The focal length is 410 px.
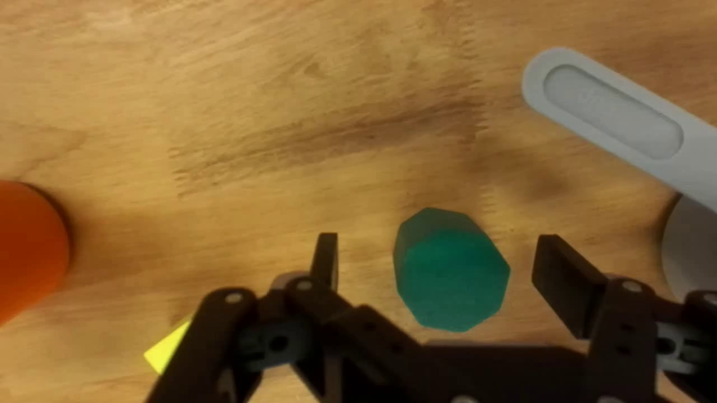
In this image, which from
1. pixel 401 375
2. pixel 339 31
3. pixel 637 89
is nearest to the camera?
pixel 401 375

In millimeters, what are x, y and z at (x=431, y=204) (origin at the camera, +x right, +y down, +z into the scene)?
(30, 0, 176)

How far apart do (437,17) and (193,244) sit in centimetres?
14.2

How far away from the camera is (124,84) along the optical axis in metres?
0.174

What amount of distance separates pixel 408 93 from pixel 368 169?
0.035 m

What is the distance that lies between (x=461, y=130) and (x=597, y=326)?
98 millimetres

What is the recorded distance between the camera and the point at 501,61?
16.6cm

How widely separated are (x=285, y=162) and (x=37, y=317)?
0.141 m

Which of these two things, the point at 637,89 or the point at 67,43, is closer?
the point at 637,89

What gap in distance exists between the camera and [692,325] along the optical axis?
11.0 cm

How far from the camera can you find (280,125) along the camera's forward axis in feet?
0.570

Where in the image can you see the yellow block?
(167, 345)

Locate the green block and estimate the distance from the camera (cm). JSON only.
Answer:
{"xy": [454, 279], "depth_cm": 13.8}

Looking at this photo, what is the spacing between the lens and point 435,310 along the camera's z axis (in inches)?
5.59

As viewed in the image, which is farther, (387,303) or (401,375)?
(387,303)

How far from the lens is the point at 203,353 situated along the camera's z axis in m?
0.090

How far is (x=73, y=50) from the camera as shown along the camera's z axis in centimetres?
17.3

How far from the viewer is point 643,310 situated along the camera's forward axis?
0.102m

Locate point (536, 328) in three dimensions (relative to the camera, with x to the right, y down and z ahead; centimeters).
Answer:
(7.8, 5.6, 18.3)
